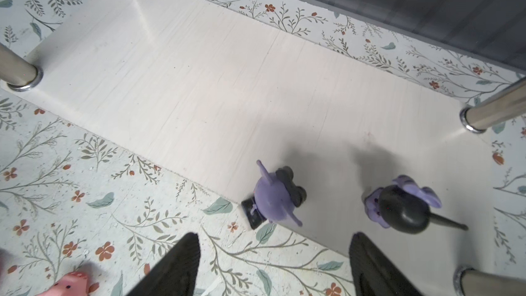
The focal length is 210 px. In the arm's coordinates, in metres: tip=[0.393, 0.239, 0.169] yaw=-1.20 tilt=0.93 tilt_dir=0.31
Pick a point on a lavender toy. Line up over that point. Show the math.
Lavender toy: pixel (397, 205)
Spot straight below the gripper: (263, 238)
Offset right in the image ~ 0.094 m
Offset up in the image ~ 0.019 m
Image right, in the arm's axes = (cos(yaw), sin(yaw)) = (cos(-1.20), sin(-1.20)) = (0.362, -0.932)
Image up, in the arm's axes = (-sin(yaw), cos(yaw)) = (0.932, 0.362)
Move = offset right * image right + offset up * image up = 0.094 * (0.362, -0.932) + 0.019 * (0.932, 0.362) = (0.052, -0.081) m
New position = tip + move = (0.393, 0.239) + (0.052, -0.081) = (0.445, 0.158) m
Distance to move = sqrt(0.052**2 + (-0.081)**2) = 0.096 m
Lined up before the move (within 0.02 m)? 0.096 >= 0.02, so no
